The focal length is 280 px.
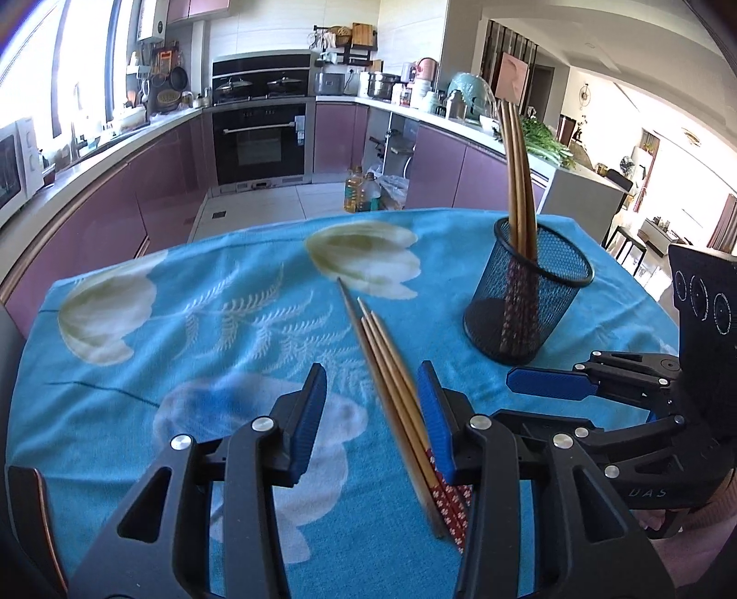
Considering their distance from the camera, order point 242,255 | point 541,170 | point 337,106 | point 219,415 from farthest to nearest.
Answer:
1. point 337,106
2. point 541,170
3. point 242,255
4. point 219,415

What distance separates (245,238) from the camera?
0.283 m

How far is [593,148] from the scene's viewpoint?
330.9 centimetres

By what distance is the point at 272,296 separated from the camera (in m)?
0.246

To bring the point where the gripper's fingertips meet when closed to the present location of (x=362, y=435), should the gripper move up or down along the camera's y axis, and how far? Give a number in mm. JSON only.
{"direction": "down", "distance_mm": 53}

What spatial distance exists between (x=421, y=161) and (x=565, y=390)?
4.549 ft

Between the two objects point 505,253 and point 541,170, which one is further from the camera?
point 541,170

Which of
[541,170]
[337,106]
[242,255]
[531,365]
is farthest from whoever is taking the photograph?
[337,106]

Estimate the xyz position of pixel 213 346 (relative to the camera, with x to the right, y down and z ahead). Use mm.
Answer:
(-124, 38, 196)

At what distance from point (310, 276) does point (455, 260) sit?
0.167m

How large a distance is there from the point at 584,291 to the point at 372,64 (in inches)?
111.44

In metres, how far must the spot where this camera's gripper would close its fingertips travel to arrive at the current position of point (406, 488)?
0.083

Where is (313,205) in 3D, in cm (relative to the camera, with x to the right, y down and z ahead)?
(-42.6, -68.4, 199.6)

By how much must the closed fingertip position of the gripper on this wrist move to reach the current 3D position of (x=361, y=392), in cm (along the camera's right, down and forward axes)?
(-0.7, 3.1, 6.0)

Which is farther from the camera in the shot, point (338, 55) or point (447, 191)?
point (338, 55)

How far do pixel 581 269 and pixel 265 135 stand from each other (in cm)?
234.2

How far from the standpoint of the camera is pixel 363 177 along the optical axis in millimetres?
1755

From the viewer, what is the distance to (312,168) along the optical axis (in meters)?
2.214

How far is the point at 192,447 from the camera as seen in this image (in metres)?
0.061

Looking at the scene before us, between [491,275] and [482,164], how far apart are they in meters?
0.876

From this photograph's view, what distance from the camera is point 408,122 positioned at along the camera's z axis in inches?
54.24

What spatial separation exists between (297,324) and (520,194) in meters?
0.212

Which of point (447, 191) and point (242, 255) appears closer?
point (242, 255)

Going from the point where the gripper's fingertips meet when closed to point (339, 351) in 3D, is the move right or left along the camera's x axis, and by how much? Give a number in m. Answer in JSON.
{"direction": "left", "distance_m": 0.024}

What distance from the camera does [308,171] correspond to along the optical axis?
7.274ft

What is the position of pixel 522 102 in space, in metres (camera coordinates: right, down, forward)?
(2.043, -2.645, 2.757)

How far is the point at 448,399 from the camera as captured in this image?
0.302 ft
